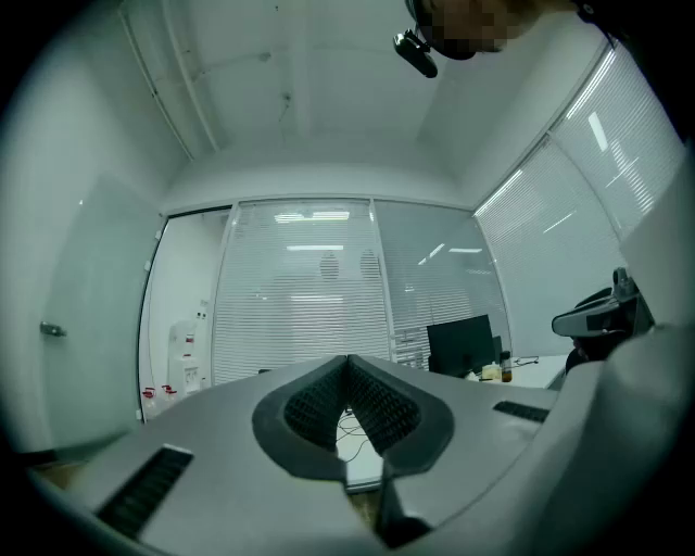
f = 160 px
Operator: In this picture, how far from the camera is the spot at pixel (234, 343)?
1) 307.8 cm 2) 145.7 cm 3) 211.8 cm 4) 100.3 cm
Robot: 4) 100.3 cm
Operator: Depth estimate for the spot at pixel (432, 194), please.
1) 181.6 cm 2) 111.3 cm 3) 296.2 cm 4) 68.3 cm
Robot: 1) 181.6 cm
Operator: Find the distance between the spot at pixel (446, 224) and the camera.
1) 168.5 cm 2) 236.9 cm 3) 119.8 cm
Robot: 1) 168.5 cm
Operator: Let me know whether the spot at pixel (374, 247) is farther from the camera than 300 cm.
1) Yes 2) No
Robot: 2) No
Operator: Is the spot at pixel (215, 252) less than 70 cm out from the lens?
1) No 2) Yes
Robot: 1) No
